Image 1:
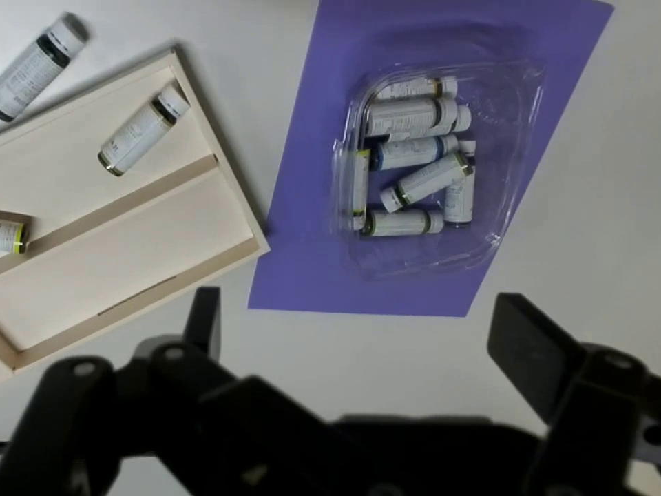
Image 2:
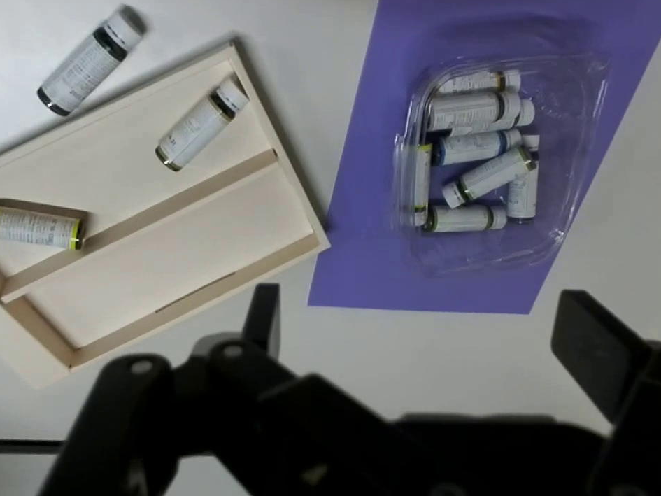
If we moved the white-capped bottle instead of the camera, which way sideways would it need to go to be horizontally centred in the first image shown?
right
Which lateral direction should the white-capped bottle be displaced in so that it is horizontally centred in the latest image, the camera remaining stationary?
right
